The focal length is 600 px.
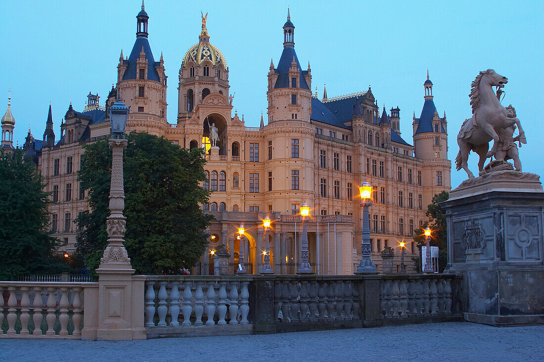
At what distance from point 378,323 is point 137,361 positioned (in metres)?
5.56

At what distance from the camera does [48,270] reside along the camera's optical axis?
1650 inches

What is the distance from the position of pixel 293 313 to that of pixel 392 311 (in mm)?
2340

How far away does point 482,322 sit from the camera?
12.6 meters

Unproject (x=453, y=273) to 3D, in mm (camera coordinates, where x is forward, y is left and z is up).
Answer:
(13555, -4112, -2104)

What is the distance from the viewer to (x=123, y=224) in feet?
38.3

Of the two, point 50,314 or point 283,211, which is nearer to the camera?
point 50,314

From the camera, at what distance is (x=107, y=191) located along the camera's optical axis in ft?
121

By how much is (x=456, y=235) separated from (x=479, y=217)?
3.20 ft

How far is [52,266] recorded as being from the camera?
1657 inches

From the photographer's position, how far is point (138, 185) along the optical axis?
3531 cm

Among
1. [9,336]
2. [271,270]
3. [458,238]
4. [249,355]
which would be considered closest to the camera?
[249,355]

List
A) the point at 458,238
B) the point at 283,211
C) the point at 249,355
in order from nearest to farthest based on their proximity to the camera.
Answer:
1. the point at 249,355
2. the point at 458,238
3. the point at 283,211

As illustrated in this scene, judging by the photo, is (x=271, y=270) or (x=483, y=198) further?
(x=271, y=270)

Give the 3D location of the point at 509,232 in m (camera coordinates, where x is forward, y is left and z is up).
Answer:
(12.46, -4.95, -1.08)

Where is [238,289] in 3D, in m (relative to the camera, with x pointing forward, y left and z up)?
(11.84, 0.67, -2.15)

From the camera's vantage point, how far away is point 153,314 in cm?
1121

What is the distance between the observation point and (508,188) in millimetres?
12633

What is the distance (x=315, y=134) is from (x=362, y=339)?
64.6 meters

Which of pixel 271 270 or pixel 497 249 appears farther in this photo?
pixel 271 270

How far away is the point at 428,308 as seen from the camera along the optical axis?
13.1m

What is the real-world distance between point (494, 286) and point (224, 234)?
153 feet

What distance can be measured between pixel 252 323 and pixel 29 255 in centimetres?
3358
